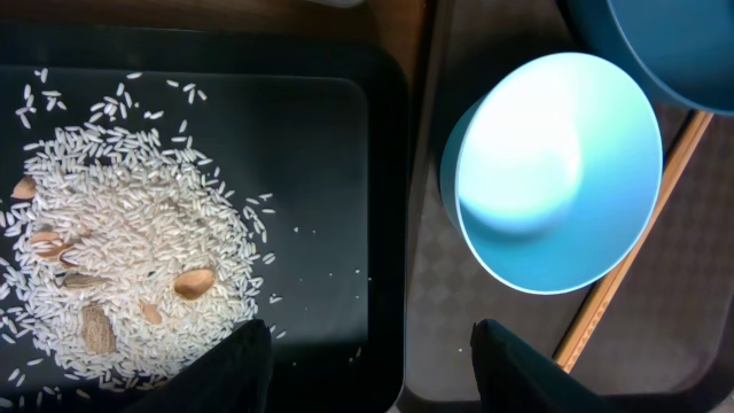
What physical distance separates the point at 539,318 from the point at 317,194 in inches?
6.84

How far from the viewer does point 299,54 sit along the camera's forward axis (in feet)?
0.558

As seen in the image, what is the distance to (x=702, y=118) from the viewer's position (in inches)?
9.98

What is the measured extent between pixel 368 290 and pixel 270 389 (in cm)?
7.9

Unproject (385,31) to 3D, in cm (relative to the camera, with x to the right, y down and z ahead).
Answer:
(0.9, -9.4, 19.9)

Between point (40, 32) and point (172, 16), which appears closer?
point (40, 32)

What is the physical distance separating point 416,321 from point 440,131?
0.382ft

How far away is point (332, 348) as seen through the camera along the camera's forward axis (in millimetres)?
221

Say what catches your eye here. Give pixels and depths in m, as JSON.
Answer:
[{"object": "bowl", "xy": [555, 172], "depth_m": 0.232}, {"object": "rice", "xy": [126, 230], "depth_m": 0.180}, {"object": "black tray", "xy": [310, 149], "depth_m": 0.198}]

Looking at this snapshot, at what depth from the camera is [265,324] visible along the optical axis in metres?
0.209

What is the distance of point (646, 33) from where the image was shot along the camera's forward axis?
232 millimetres

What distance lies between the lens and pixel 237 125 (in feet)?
0.617

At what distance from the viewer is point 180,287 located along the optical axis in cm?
19.0

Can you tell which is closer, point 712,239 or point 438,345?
point 438,345

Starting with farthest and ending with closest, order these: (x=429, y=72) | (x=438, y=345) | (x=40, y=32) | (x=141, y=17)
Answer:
(x=438, y=345) → (x=429, y=72) → (x=141, y=17) → (x=40, y=32)

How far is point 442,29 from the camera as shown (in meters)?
0.204

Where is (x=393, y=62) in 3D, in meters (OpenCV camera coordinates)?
(0.010, -0.063, 0.161)

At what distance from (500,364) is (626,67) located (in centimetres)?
18.6
